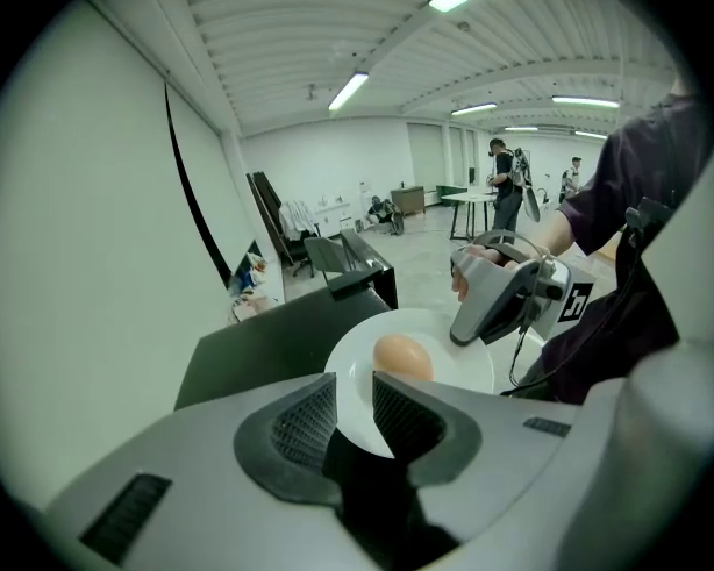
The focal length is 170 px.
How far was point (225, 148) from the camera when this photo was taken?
2.017 metres

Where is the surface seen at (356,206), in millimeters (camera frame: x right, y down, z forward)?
(-13, -2062, 4352)

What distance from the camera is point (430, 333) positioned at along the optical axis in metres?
0.176

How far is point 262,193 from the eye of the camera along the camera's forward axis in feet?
8.989

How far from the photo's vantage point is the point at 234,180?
92.06 inches

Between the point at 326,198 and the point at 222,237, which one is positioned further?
the point at 326,198

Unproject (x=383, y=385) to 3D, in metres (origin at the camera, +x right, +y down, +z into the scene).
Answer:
(0.016, 0.060, 0.096)

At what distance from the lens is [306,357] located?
210 millimetres

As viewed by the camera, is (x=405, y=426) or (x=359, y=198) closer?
(x=405, y=426)

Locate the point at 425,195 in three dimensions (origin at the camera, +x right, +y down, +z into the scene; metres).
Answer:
(2.213, -2.918, 5.171)

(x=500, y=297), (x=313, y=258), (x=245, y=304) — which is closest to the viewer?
(x=500, y=297)

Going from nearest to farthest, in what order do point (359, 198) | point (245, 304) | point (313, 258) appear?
1. point (245, 304)
2. point (313, 258)
3. point (359, 198)

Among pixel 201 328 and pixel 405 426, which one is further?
pixel 201 328

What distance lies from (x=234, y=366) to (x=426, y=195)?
6.364 metres

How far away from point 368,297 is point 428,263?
2517mm

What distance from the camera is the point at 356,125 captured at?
11.332 feet

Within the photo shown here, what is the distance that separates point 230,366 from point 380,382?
0.239m

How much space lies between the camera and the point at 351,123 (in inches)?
133.97

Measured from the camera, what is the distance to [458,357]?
150mm

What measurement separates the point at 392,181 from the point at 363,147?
4.081ft

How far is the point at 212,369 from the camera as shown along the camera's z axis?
211mm

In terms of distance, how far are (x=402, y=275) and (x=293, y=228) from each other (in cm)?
203.7

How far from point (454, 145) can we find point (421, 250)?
5.196 m
